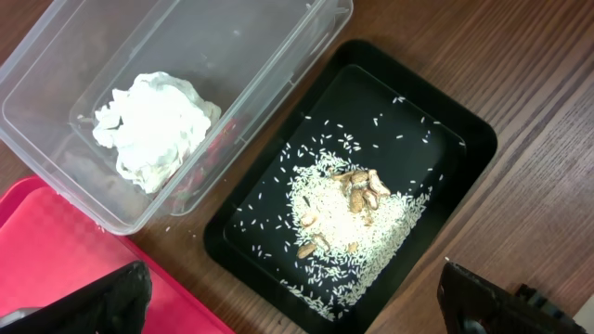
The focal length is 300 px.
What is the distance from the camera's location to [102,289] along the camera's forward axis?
7.3 centimetres

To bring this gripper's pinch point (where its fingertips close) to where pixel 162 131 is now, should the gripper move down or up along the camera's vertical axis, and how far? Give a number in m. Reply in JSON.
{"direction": "up", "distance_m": 0.071}

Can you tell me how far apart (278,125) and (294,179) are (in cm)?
6.4

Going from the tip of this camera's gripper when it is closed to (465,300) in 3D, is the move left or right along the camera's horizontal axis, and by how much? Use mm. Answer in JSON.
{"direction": "right", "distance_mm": 46}

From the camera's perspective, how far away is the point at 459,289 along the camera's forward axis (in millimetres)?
83

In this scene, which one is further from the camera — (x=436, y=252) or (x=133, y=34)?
(x=133, y=34)

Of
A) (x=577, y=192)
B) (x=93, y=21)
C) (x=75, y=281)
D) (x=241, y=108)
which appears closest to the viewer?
(x=241, y=108)

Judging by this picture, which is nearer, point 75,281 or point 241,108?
point 241,108

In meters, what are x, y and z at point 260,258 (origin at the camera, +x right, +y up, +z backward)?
(-0.037, -0.102, -0.333)

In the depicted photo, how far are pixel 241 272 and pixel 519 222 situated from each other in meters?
0.302

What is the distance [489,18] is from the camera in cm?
33.6

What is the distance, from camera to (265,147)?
1.051 ft

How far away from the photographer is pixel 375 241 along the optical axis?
32.5cm

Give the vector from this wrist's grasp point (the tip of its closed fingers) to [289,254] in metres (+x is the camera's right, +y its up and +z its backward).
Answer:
(-0.005, -0.062, -0.236)

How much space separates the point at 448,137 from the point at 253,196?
0.224 metres

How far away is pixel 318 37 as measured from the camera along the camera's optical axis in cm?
31.7

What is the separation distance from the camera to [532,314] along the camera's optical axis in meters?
0.063

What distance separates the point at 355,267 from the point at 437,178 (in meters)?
0.132

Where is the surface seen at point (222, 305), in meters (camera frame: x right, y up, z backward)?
(-0.080, -0.156, -0.335)

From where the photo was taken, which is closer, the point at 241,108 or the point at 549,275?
the point at 241,108

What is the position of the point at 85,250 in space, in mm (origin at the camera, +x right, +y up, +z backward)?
(-241, -98, -346)

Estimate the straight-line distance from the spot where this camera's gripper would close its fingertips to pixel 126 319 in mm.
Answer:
49

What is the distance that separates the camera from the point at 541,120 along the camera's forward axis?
12.85 inches

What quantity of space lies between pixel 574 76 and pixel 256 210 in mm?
378

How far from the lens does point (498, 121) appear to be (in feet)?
1.079

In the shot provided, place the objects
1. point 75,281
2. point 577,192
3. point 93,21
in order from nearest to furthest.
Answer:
point 93,21
point 577,192
point 75,281

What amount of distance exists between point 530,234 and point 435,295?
4.76 inches
